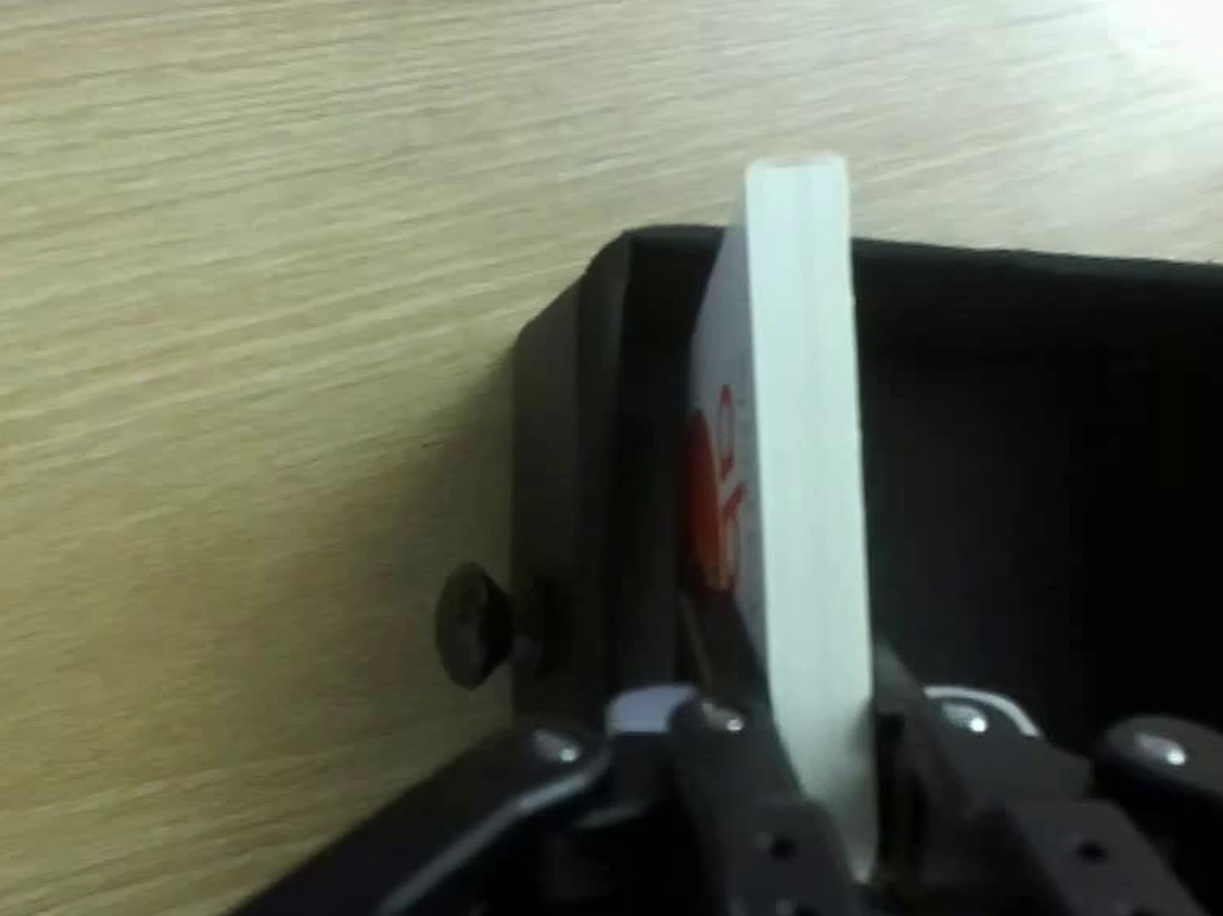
<question>teleop here, will the small round black knob at (474, 624) fit between the pads at 28 mm open?</question>
<answer>yes</answer>
<question>Please report the distance between the lens and the small round black knob at (474, 624). Report lengths in millimetres. Roughly is fine. Number only.</question>
<answer>212</answer>
<question>longest dimension the small round black knob at (474, 624)
Report lengths in millimetres. Roughly is fine. Number only.</question>
<answer>23</answer>
